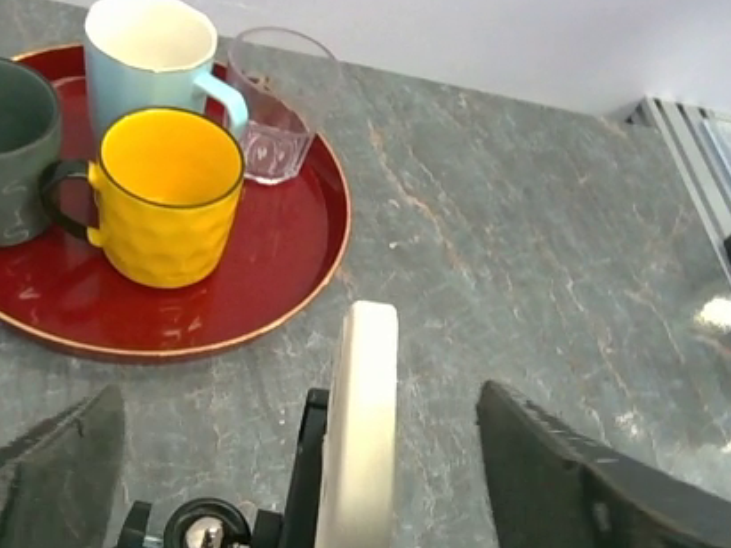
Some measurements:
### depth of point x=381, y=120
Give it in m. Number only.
0.651

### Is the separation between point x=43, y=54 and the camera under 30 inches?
Yep

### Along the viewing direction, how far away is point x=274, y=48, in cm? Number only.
53.2

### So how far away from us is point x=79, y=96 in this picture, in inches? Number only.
21.5

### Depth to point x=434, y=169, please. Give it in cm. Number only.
62.9

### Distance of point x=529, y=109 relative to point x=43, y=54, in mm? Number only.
464

